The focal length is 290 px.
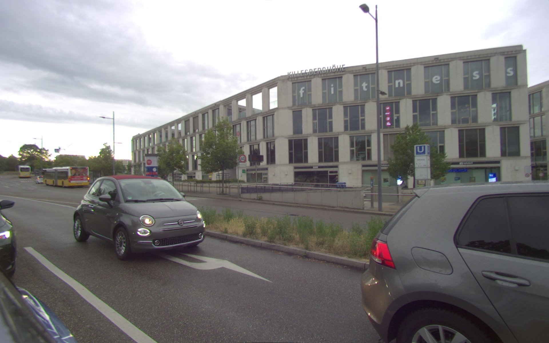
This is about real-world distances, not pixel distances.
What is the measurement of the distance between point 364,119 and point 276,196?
23.7 metres

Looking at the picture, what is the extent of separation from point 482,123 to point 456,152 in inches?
164

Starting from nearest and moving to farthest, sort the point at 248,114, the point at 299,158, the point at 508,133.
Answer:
the point at 508,133 → the point at 299,158 → the point at 248,114

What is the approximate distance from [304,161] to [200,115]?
1146 inches

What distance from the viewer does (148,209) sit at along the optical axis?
5103mm

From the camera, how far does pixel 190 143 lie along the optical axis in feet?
207

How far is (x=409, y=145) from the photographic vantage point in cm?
2630

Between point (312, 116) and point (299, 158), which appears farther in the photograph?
point (299, 158)

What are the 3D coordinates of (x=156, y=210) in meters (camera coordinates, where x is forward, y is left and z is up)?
(5.19, 2.07, -0.70)

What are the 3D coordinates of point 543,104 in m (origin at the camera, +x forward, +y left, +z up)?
(46.51, -44.53, 10.53)

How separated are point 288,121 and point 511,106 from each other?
26258mm

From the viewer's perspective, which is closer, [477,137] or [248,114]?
[477,137]

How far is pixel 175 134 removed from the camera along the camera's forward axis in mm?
68577

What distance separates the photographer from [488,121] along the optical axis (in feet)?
109

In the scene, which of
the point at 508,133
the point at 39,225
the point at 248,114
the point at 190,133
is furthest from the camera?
the point at 190,133

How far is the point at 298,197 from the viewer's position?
58.0 ft

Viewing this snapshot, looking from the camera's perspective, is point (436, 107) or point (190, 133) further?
point (190, 133)

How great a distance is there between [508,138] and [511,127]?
1205mm

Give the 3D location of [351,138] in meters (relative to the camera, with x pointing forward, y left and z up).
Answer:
(39.08, -11.13, 4.31)

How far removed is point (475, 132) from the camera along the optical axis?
33.9 meters

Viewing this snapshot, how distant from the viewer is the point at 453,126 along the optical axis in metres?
34.1

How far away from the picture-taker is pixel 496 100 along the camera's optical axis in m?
33.1

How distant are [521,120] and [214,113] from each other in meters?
45.9
